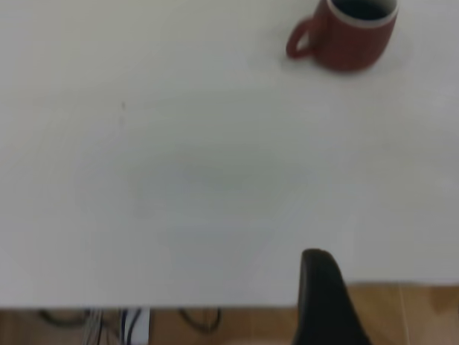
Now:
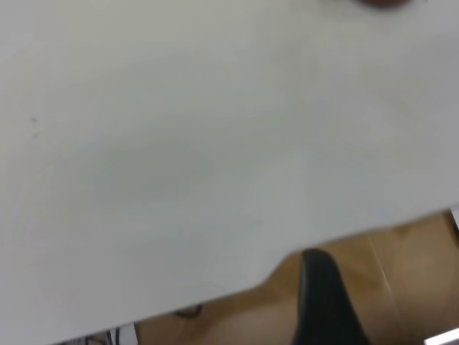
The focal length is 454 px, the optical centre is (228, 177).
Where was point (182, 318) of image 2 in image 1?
[196, 330]
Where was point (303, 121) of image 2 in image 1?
[375, 158]
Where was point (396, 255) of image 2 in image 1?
[427, 327]
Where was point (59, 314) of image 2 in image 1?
[102, 277]
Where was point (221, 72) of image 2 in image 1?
[305, 94]
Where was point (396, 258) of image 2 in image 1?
[427, 331]
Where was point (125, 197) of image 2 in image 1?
[188, 186]
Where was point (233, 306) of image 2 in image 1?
[248, 332]
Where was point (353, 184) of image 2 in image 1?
[411, 231]
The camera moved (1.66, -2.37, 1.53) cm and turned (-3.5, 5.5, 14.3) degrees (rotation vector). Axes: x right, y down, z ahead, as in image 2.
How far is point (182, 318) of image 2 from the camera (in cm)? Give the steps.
Same point in image 1: (196, 330)
Lens distortion: small
With the camera's turn undone = (196, 330) rotated by (3.5, -5.5, -14.3) degrees = (188, 309)
Shift in y = 309 - 318 = -9 px, too small to triangulate
Depth ≈ 132.8 cm
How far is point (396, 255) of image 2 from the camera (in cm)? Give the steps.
Same point in image 1: (427, 327)
Lens distortion: small
With the camera's turn undone = (427, 327) rotated by (3.5, -5.5, -14.3) degrees = (400, 247)
Shift in y = 247 - 255 = -8 px, too small to triangulate
Depth ≈ 136.4 cm
